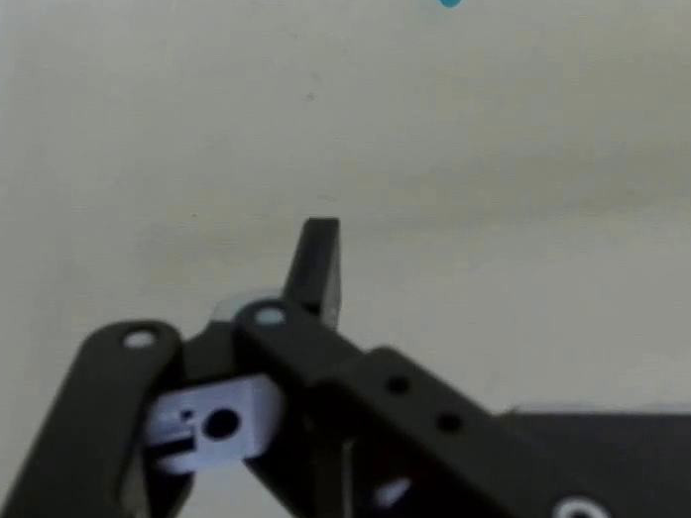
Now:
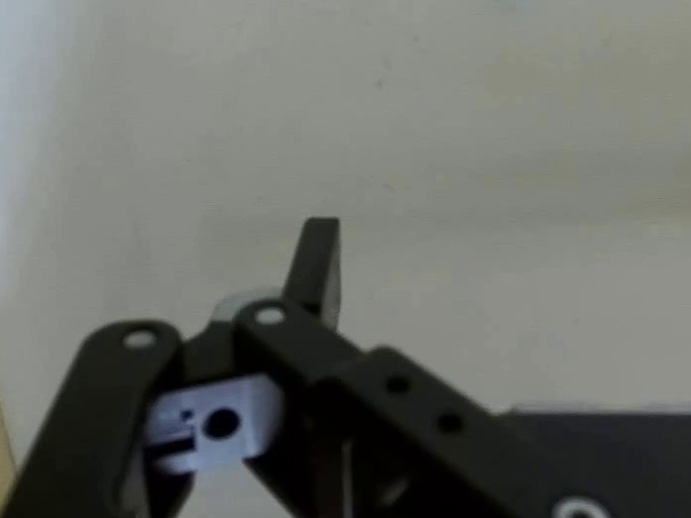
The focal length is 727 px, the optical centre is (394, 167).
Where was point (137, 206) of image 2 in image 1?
[68, 232]
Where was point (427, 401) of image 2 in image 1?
on the gripper
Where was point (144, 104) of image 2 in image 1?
[68, 130]
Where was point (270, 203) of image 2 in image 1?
[206, 221]
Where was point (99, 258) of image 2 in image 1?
[27, 294]
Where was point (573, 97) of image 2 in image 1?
[507, 103]
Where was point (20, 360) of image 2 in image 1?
out of view
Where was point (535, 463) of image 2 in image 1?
on the gripper
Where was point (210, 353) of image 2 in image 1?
on the gripper
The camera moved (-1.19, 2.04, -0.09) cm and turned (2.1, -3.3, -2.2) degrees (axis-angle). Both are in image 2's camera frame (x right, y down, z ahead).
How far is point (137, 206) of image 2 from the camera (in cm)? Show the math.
In image 1: (68, 232)
Lens distortion: small
Without the rotation = (68, 232) rotated by (-2.1, 3.3, 2.2) degrees = (113, 246)
Shift in y = 246 − 206 = 40 px
Pixels from centre = 246 − 167 = 79 px
Depth = (focal length × move down − pixels from centre × move ahead) ÷ shift = (727 × 2.04 − 79 × (-0.09)) ÷ 40 = (1483.08 − (-7.11)) ÷ 40 = 1490.19 ÷ 40 = 37.3 cm
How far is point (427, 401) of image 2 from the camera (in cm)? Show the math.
In image 1: it moves with the camera, so can't triangulate
Estimated depth ≈ 8.9 cm
